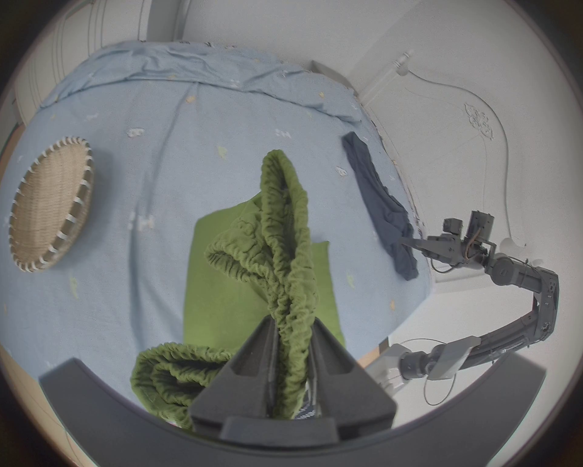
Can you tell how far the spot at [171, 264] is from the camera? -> 224 millimetres.
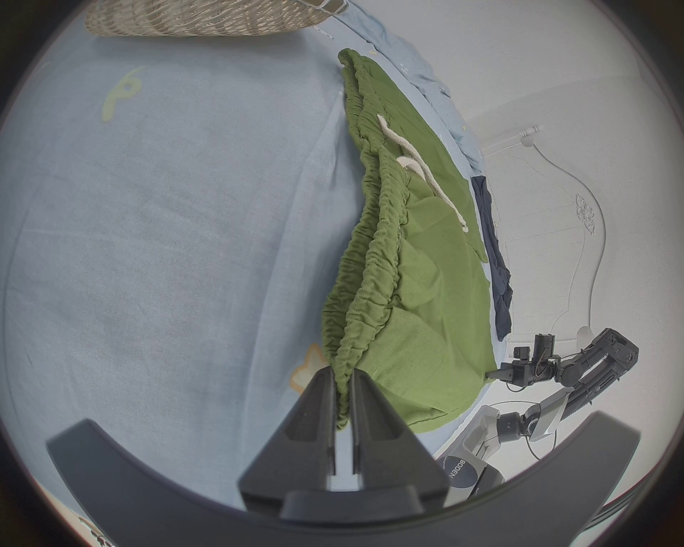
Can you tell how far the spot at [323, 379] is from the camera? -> 75 millimetres.
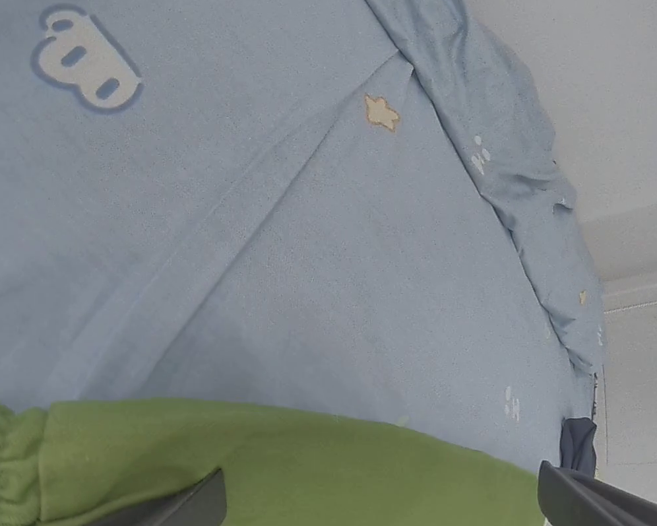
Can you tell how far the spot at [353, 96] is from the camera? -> 227 millimetres.
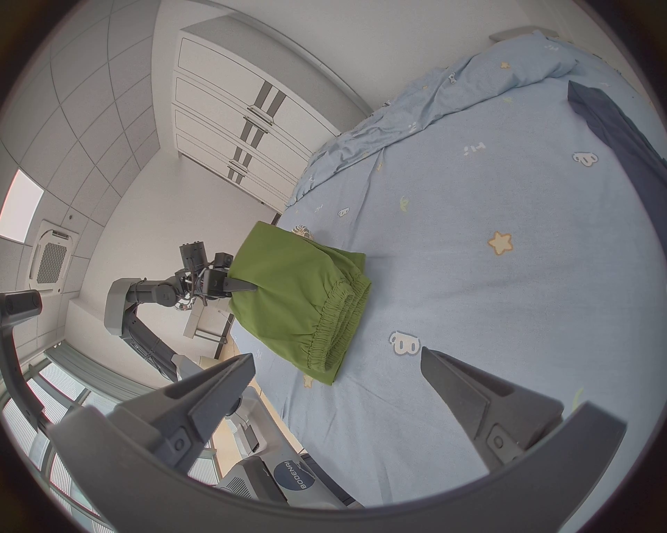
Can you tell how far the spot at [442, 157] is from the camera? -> 339 millimetres.
